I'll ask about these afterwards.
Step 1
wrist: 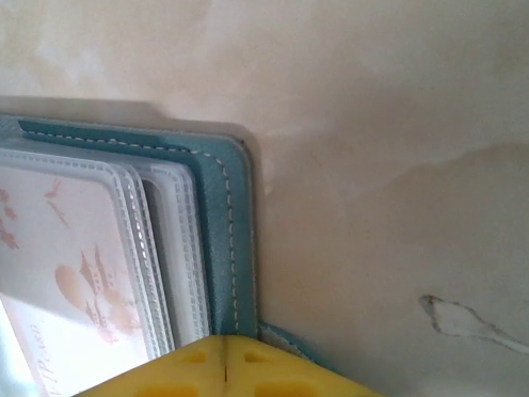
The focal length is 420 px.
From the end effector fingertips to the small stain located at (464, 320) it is 4.9 centimeters.
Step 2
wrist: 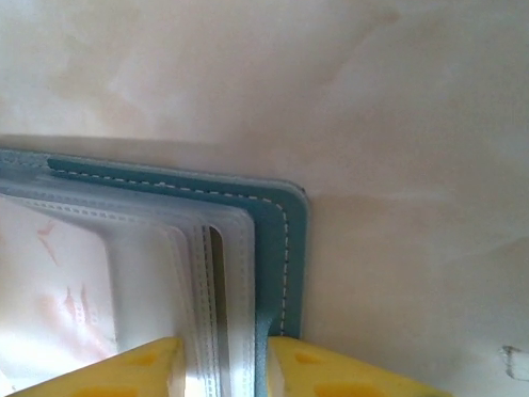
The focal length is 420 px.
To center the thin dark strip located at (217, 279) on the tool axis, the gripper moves 0.2 centimeters left and 2.2 centimeters up.
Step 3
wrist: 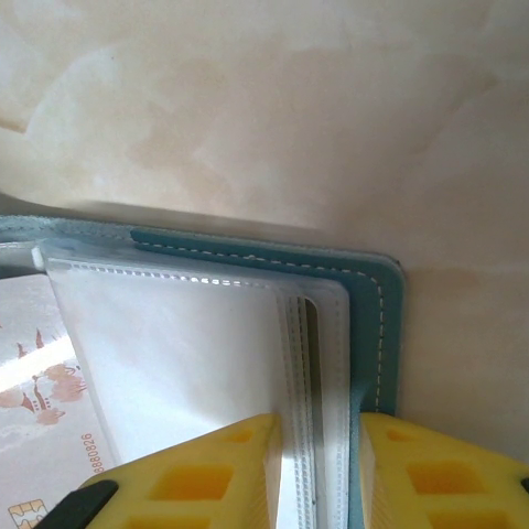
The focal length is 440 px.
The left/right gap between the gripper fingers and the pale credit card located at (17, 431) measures 8.3 centimeters left.
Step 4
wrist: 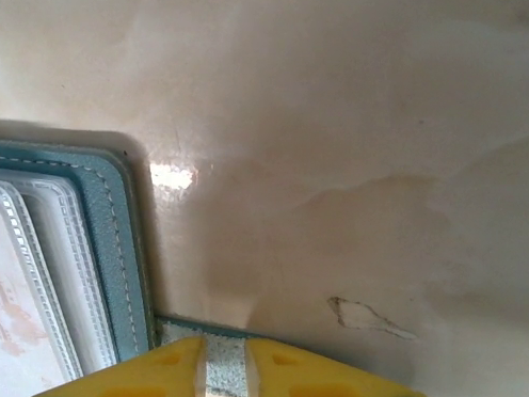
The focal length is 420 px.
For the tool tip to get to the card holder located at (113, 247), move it 2.2 centimeters left, 2.9 centimeters up and 0.0 centimeters back.
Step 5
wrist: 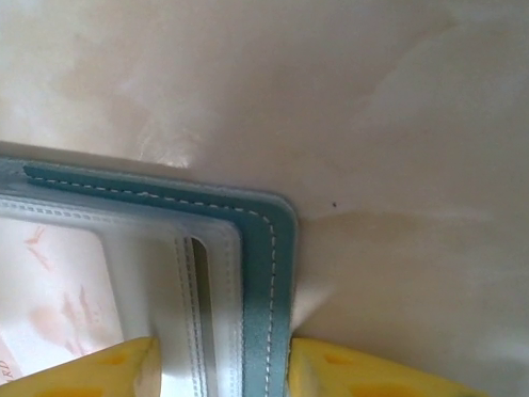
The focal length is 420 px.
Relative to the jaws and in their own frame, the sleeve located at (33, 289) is 4.8 centimeters left, 0.7 centimeters up and 1.4 centimeters forward.
